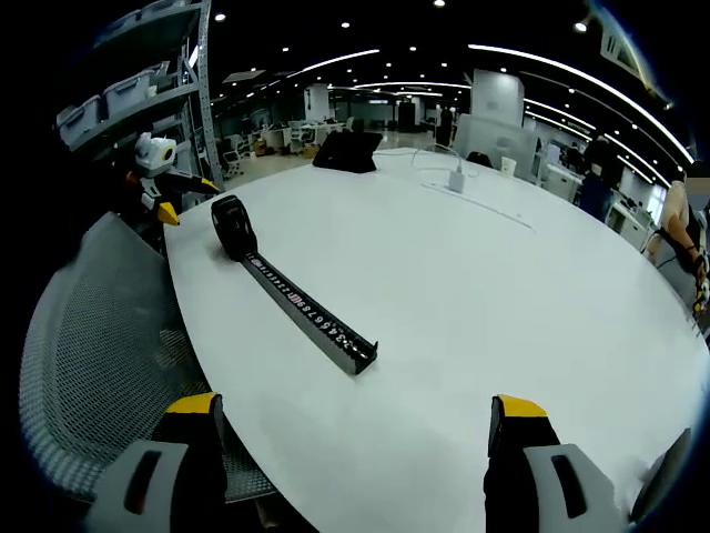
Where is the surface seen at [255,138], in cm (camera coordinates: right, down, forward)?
(-227.1, -322.4, 421.5)

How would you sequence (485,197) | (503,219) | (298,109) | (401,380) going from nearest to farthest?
(401,380)
(503,219)
(485,197)
(298,109)

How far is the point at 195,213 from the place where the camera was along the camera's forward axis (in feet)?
1.614

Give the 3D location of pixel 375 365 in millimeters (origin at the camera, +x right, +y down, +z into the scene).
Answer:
(15, 69, 185)

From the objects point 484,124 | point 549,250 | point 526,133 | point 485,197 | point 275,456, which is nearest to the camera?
point 275,456

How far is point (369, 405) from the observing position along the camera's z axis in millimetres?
159

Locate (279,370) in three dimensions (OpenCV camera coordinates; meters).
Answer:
(-0.066, 0.075, 0.182)

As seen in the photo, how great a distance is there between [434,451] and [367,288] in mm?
173

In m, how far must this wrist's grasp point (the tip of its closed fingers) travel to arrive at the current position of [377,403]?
0.048

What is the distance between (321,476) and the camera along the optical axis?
0.118 meters

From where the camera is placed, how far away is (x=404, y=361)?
0.187 meters

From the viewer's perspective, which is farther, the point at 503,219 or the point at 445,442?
the point at 503,219

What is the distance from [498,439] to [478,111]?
538.5 cm

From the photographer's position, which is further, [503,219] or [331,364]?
[503,219]

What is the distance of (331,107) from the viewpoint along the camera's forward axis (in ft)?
15.446

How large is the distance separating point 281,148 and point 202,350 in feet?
16.701

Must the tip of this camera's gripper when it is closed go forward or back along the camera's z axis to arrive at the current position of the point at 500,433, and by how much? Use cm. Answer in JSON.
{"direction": "back", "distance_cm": 5.8}

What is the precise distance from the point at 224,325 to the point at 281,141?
16.724 ft

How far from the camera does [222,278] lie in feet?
0.890

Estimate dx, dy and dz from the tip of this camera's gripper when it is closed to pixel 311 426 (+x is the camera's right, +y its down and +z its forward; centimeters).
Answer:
(-3.7, 4.4, 2.1)

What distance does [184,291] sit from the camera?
10.04 inches

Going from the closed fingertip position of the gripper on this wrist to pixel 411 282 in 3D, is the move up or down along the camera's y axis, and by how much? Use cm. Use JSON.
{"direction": "up", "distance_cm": 6.1}

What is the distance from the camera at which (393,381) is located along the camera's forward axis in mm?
174

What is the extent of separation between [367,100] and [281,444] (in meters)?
6.518

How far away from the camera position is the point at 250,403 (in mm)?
157

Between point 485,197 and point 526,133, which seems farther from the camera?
point 526,133
